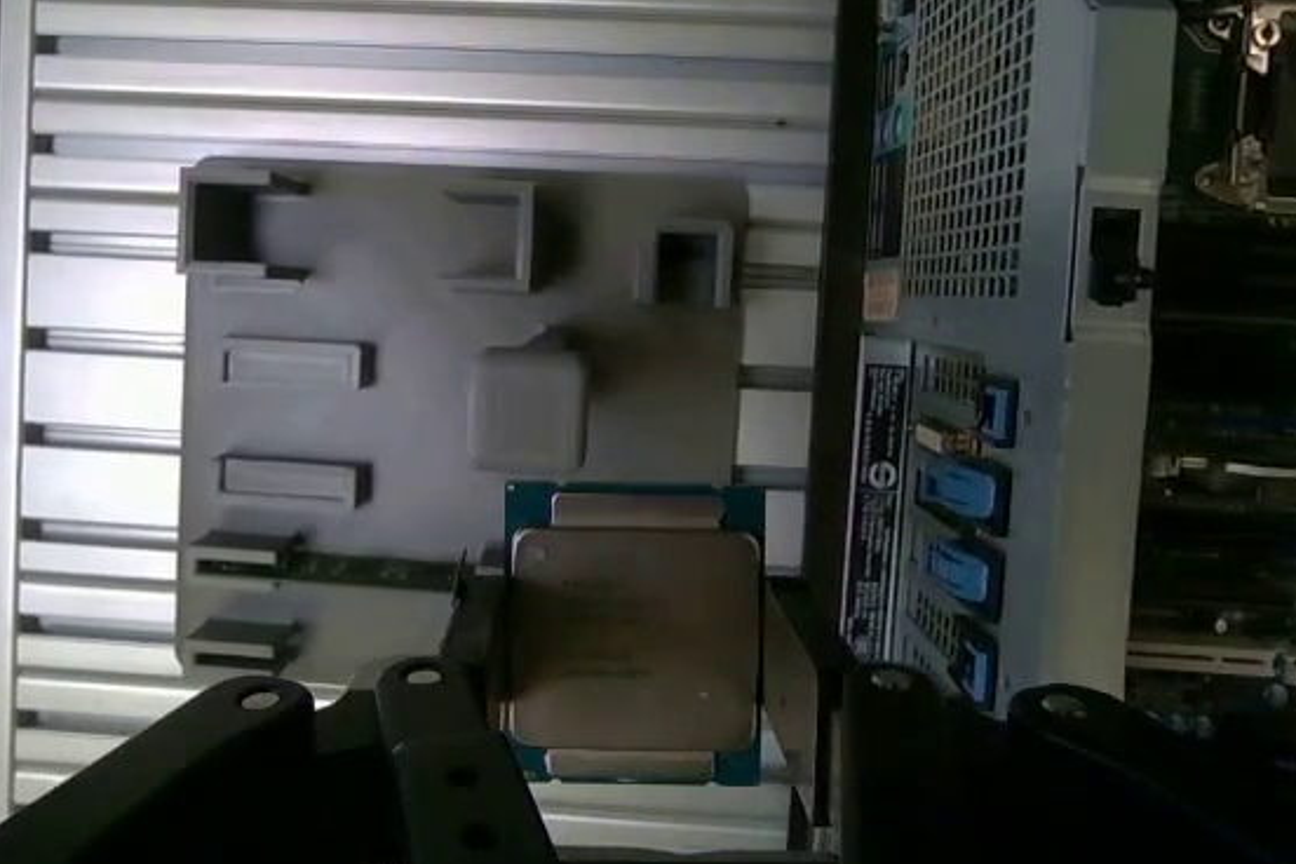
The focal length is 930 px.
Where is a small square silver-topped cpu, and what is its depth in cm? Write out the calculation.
Location: (632, 621)
Edge pixels: (635, 529), (635, 750)
Apparent size = 750 - 529 = 221 px
Physical size ~ 3.8 cm
Distance = focal length * physical size / apparent size = 930 * 3.8 / 221 = 16.0 cm
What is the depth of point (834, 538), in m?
0.346
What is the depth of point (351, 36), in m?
0.366
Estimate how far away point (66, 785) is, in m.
0.086
